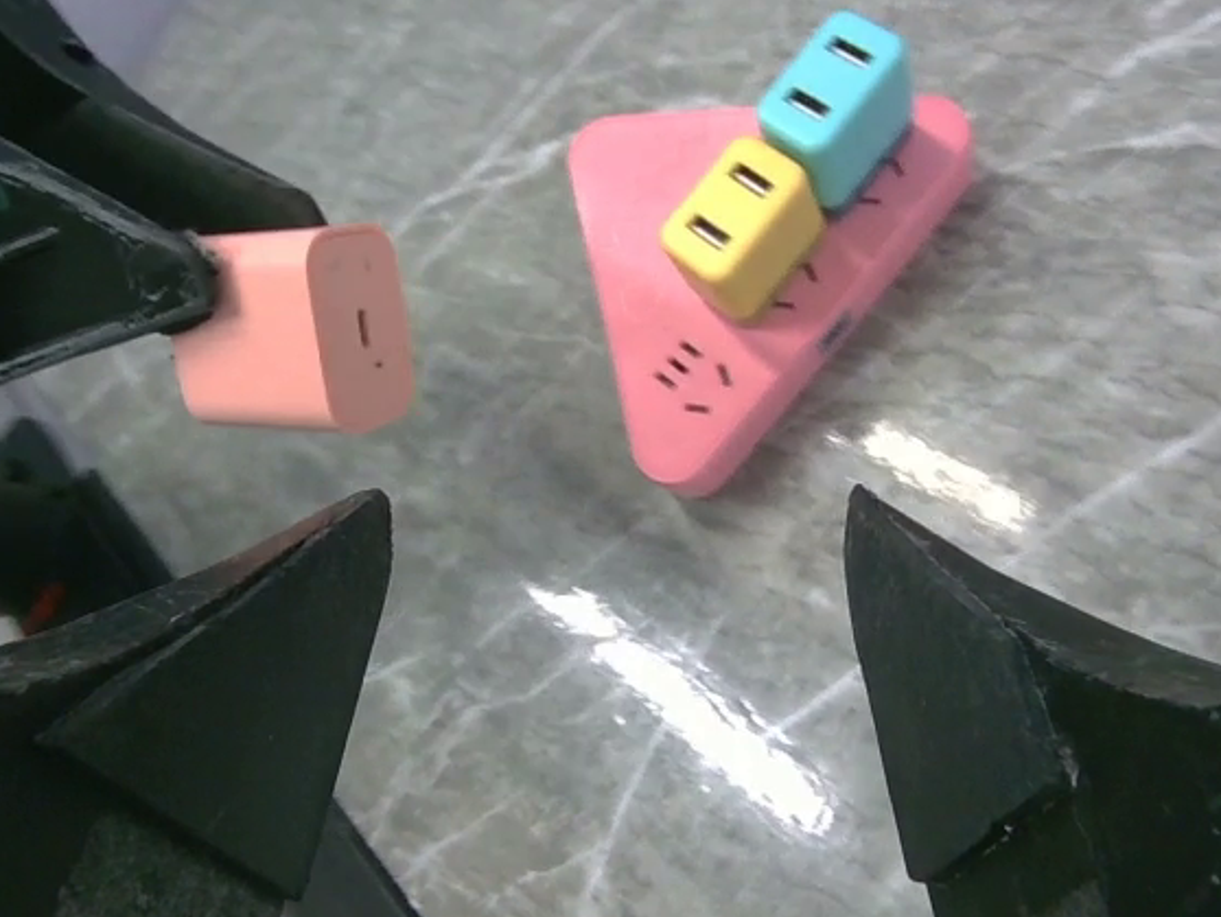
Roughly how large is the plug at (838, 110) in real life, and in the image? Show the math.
Actual span ≈ 4.1 cm
Opposite edges: (797, 161), (899, 38)
Span in pixels = √((899 − 797)² + (161 − 38)²) = 160 px
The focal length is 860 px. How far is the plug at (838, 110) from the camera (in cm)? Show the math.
Depth = focal length × actual span / span in pixels = 860 × 4.1 / 160 = 22.0 cm
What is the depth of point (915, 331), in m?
0.279
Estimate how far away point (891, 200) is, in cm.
26.4
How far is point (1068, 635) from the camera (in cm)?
8.6
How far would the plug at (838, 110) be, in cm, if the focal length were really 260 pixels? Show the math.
Depth = focal length × actual span / span in pixels = 260 × 4.1 / 160 = 6.7 cm
